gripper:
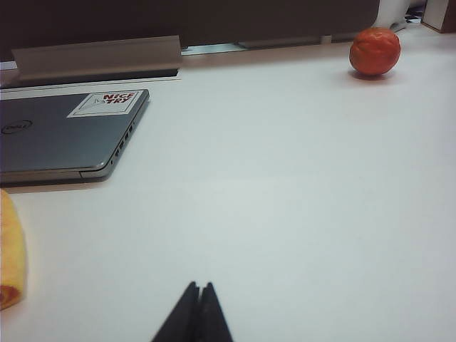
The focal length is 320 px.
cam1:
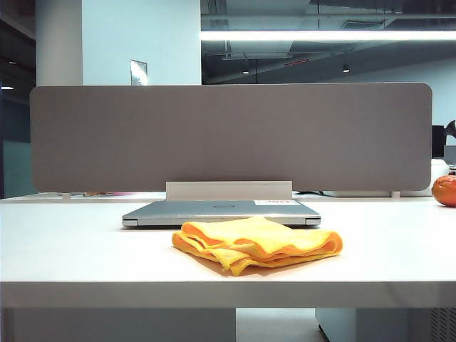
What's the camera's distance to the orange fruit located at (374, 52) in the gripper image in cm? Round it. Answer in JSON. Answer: {"result_cm": 50}
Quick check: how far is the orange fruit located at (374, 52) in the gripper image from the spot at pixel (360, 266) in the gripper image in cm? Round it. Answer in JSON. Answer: {"result_cm": 38}
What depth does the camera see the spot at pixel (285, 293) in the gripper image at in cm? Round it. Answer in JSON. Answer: {"result_cm": 23}
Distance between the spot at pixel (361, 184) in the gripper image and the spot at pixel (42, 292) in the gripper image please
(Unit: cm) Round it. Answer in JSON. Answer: {"result_cm": 29}
